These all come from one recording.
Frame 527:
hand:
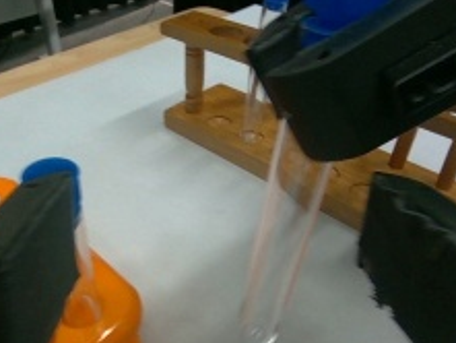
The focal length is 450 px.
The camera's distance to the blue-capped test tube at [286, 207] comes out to 11 cm.
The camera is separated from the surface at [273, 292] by 13 cm.
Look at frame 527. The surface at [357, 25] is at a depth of 9 cm.
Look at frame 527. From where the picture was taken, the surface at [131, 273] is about 24 cm away.
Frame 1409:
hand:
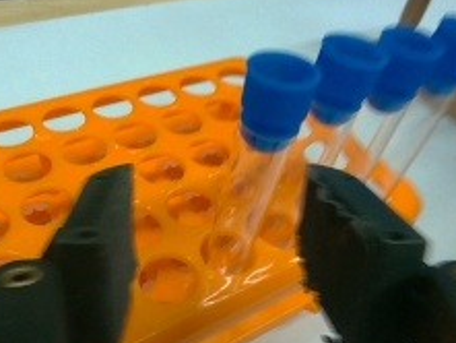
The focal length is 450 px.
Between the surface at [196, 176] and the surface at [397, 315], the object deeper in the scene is the surface at [196, 176].
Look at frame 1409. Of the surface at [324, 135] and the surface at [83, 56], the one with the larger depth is the surface at [83, 56].
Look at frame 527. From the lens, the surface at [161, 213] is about 28 cm away.
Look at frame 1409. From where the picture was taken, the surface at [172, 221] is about 15 cm away.
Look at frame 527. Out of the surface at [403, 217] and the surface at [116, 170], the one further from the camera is the surface at [116, 170].
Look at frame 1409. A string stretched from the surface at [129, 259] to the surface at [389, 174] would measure 11 cm.
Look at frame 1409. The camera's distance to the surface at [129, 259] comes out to 9 cm.
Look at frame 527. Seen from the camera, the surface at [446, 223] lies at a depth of 8 cm.
